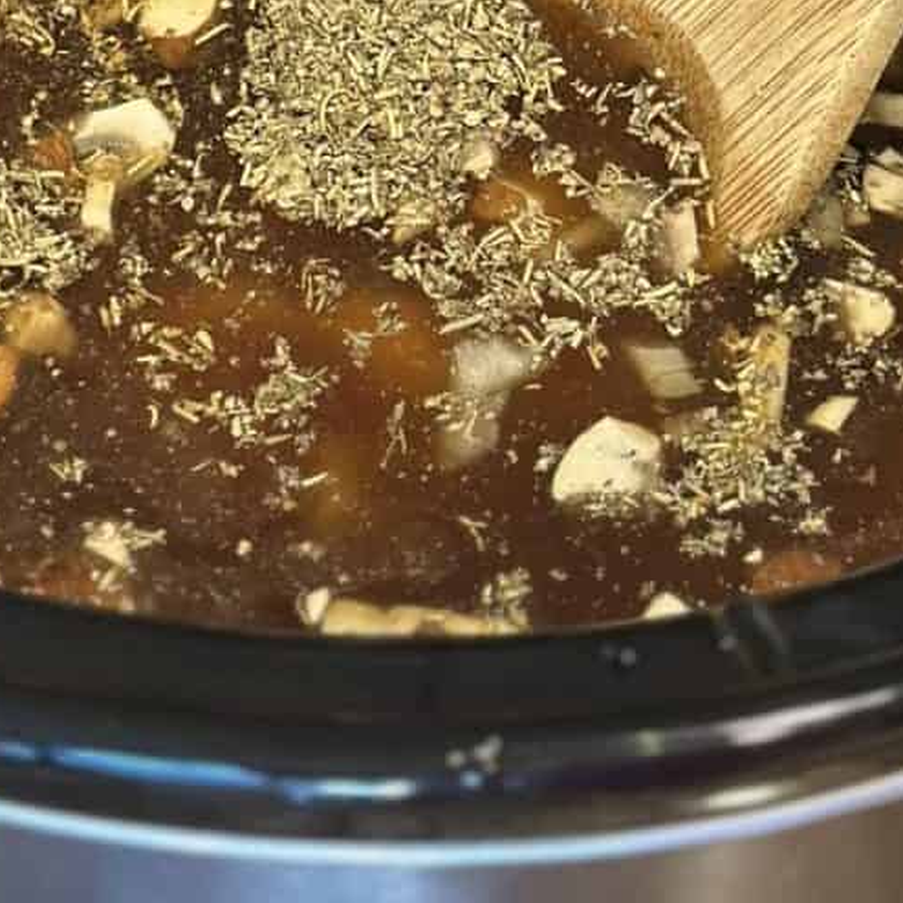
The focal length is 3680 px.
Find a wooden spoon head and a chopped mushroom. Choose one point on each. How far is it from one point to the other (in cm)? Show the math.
Wooden spoon head: at (761, 37), depth ≈ 60.9 cm
Chopped mushroom: at (118, 156), depth ≈ 61.5 cm
Gap in the image plane ≈ 10.9 cm
Depth gap = 61.5 - 60.9 = 0.6 cm
Total distance = sqrt(gap in the image plane^2 + depth gap^2) = sqrt(10.9^2 + 0.6^2) = 10.9 cm
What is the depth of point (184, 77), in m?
0.629
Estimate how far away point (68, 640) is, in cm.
45.1
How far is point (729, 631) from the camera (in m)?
0.454
